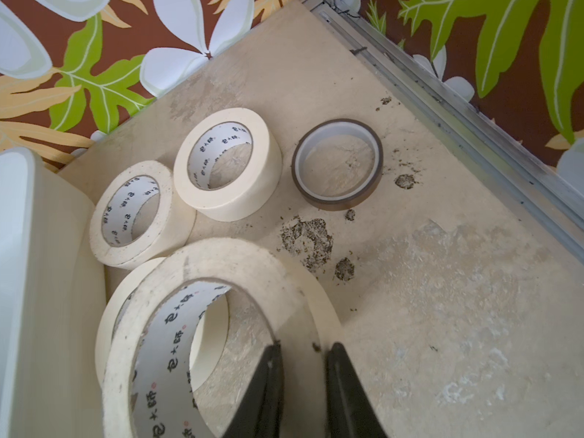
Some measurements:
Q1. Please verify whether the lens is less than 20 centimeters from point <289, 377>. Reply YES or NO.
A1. YES.

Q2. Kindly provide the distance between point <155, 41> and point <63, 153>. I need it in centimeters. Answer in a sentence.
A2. Between point <155, 41> and point <63, 153>, the distance is 24.8 centimeters.

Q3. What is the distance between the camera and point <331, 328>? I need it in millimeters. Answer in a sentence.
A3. In camera coordinates, point <331, 328> has a depth of 100 millimeters.

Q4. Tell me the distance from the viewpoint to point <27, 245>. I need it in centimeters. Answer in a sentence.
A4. In camera coordinates, point <27, 245> has a depth of 22.1 centimeters.

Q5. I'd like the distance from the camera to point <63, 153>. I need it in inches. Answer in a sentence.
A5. The range from the camera to point <63, 153> is 17.7 inches.

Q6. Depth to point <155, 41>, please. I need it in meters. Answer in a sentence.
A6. From where the picture was taken, point <155, 41> is about 0.388 meters away.

